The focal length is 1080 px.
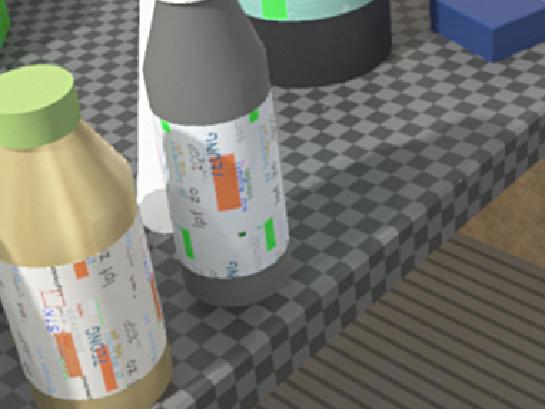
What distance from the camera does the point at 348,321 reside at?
45.8 centimetres

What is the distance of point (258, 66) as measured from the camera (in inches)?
15.10

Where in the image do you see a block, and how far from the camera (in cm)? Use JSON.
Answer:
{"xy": [489, 17], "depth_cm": 56.3}

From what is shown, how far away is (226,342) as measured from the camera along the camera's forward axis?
1.370ft

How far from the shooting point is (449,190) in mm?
484

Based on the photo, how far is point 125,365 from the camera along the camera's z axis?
0.377m

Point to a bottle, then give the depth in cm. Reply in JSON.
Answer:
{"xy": [213, 125], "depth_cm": 38.3}

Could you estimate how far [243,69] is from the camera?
0.378m

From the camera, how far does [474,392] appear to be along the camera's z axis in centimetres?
142.1
